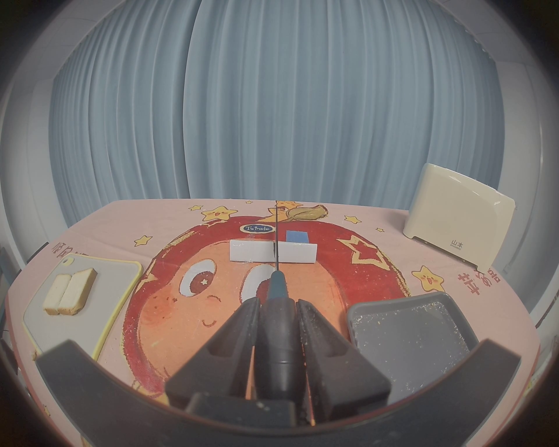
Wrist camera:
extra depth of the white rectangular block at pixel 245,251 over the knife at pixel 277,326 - 13 centimetres
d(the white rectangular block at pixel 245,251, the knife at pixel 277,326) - 14 centimetres
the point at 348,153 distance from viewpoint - 78 centimetres
